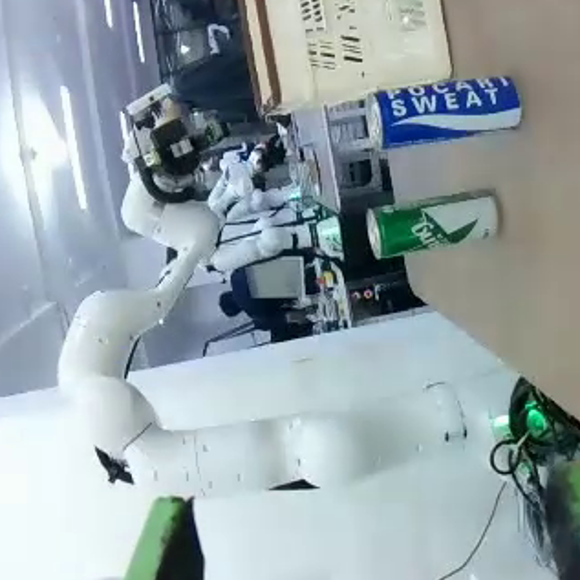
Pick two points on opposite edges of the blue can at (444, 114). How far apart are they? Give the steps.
Physical size ≈ 5.2 cm
Edges: (440, 82), (448, 140)
Apparent size = √((448 − 440)² + (140 − 82)²) = 59 px
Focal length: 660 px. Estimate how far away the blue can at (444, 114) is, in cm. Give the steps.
Depth = focal length × physical size ÷ apparent size = 660 × 5.2 ÷ 59 = 58.2 cm
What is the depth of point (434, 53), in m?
0.70
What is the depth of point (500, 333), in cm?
75.0
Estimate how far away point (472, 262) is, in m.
0.80
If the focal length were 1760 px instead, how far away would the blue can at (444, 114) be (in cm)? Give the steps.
Depth = focal length × physical size ÷ apparent size = 1760 × 5.2 ÷ 59 = 155.1 cm
